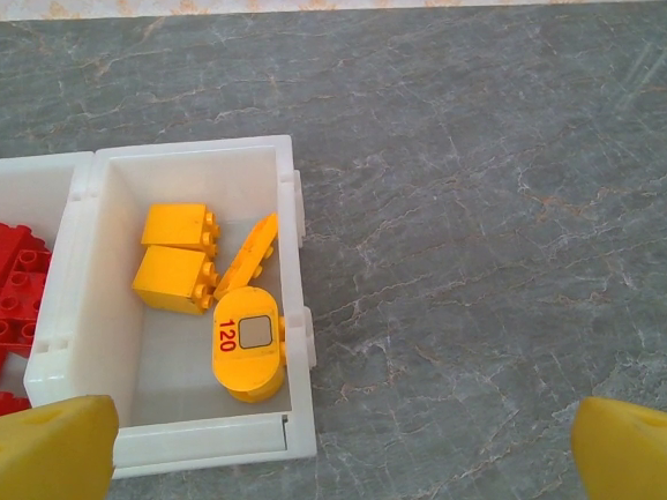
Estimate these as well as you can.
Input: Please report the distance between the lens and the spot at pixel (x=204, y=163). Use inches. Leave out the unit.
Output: 11.1
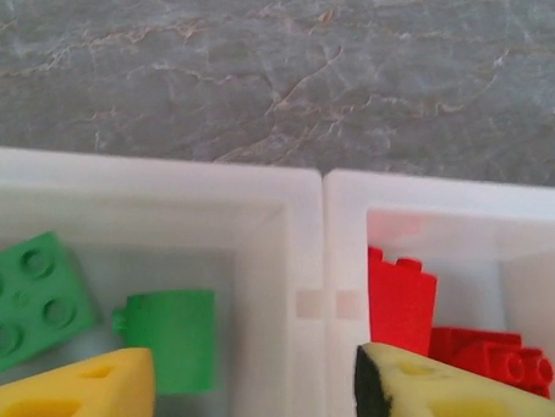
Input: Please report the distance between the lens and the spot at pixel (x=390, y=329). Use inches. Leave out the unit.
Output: 6.6
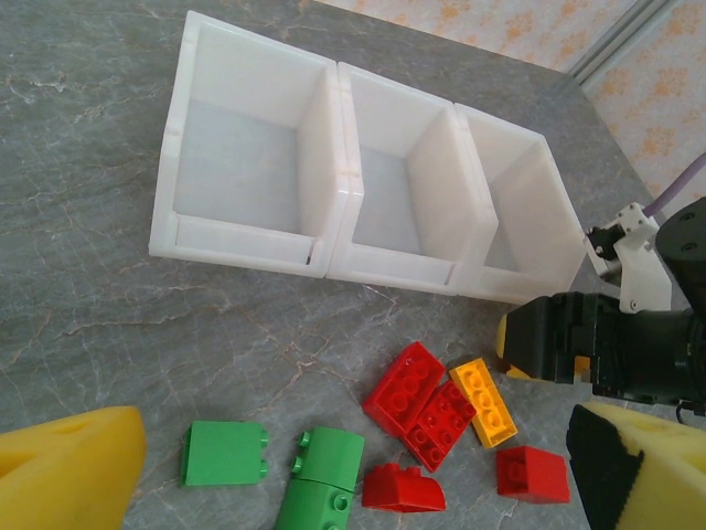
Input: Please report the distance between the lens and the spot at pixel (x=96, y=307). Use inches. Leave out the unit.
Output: 10.6
